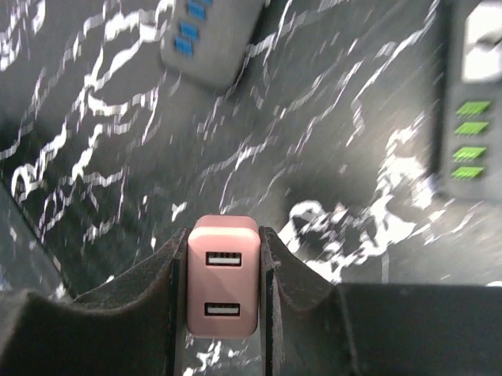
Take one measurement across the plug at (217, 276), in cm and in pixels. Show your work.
Physical size ≈ 2.5 cm
Opposite edges: (188, 276), (258, 277)
Size in the image = √((258 − 188)² + (277 − 276)²) = 70 px
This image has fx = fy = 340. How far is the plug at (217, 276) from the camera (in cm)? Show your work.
Depth = focal length × physical size ÷ size in the image = 340 × 2.5 ÷ 70 = 12.1 cm
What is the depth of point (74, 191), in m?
0.30
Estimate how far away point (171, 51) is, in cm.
25.9
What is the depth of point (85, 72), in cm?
29.1
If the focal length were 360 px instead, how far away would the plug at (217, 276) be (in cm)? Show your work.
Depth = focal length × physical size ÷ size in the image = 360 × 2.5 ÷ 70 = 12.9 cm
